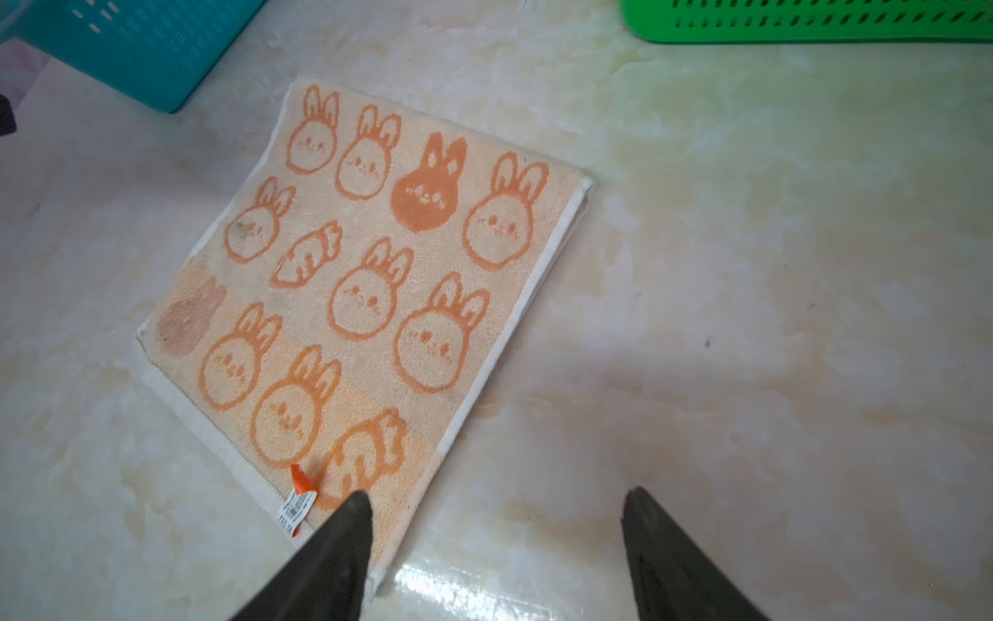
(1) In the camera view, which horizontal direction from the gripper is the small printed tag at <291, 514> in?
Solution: Left.
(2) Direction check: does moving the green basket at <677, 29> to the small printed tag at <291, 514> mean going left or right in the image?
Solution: Left.
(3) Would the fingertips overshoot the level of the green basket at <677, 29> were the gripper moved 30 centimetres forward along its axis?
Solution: Yes.
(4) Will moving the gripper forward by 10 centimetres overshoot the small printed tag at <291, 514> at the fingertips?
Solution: Yes.
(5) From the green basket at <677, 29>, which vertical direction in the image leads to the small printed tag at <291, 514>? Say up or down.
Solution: Down.
